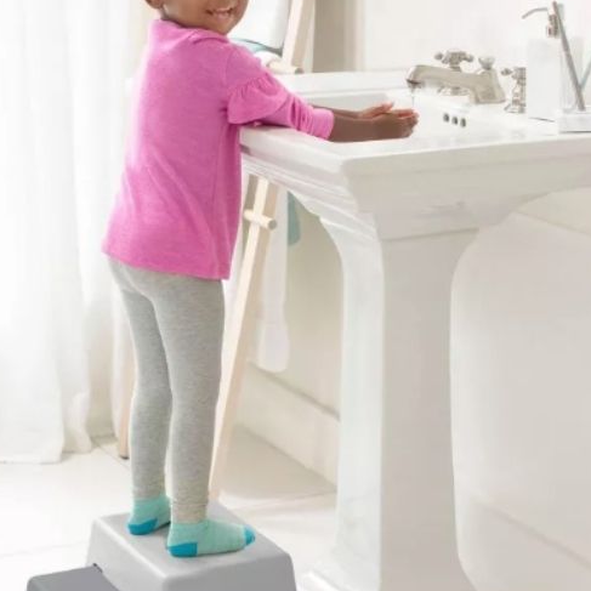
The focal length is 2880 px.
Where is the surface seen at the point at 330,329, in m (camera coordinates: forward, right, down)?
(6.08, 0.07, 0.07)

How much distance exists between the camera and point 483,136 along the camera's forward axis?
14.6 feet

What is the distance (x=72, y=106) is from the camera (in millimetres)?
6142

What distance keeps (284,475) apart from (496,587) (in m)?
1.10

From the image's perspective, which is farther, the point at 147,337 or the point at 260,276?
the point at 260,276

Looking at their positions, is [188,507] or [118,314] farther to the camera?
[118,314]

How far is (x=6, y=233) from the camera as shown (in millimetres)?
6154

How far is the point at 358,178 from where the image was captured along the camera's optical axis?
13.6 ft

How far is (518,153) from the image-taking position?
14.2 feet

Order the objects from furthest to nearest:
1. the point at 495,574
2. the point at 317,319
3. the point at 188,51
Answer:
the point at 317,319, the point at 495,574, the point at 188,51

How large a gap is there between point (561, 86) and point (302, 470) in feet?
6.25

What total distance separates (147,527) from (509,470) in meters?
0.74

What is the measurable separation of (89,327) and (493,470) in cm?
156

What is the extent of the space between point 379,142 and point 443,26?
2.75 ft

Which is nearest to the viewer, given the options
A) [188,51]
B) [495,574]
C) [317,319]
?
[188,51]

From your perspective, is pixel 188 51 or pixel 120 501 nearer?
pixel 188 51

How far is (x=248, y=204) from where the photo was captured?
19.4ft

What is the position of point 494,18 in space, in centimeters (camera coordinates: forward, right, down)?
(492, 34, -47)

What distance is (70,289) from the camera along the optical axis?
6.29 meters

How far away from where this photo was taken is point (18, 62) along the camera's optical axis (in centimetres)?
600

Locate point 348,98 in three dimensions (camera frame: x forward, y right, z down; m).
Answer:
(5.06, 0.09, -0.35)

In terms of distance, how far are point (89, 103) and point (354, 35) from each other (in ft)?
2.58

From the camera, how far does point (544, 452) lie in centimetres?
496
